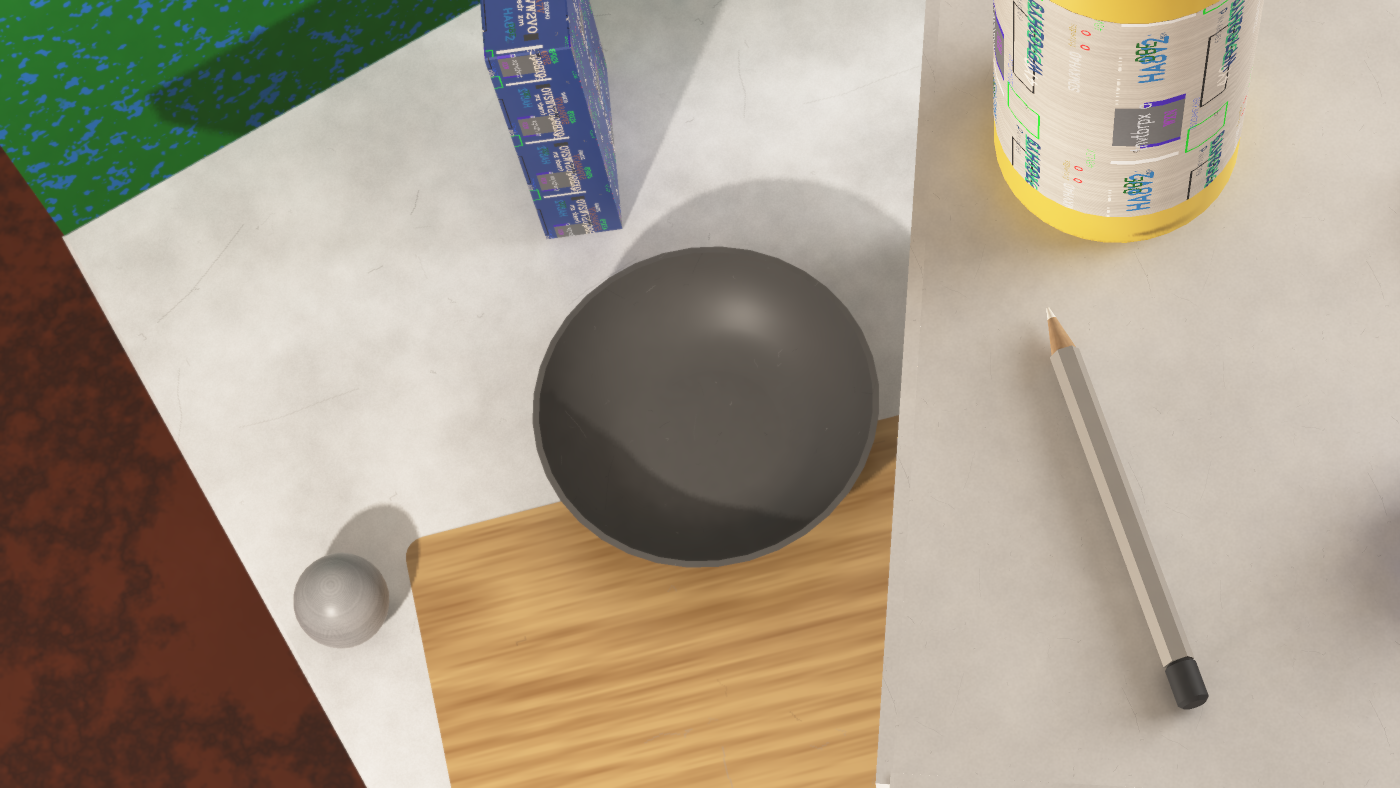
The span of the bowl near [705, 407] from edge to edge is 16 cm.
Between the box near [556, 109] and the bowl near [705, 407], the distance is 16 cm.
The ball near [341, 600] is approximately 4 cm in width.
